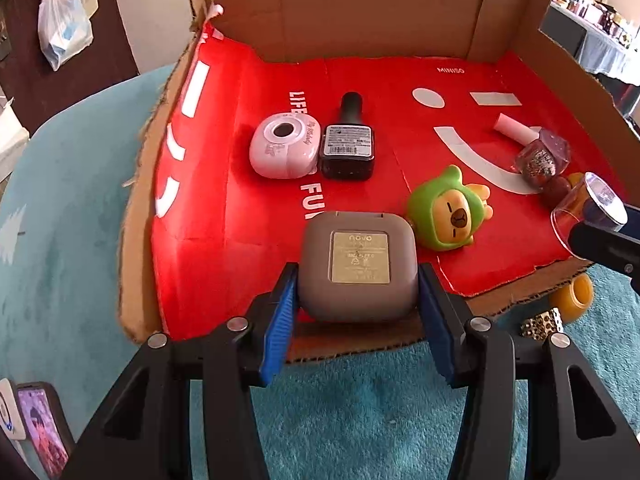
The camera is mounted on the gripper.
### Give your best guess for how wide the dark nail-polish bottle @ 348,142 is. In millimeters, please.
about 33 millimeters

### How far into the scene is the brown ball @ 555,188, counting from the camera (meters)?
about 0.175 meters

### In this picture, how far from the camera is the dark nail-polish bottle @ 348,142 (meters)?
about 0.175 meters

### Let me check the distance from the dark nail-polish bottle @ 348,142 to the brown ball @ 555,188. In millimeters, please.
about 158 millimeters

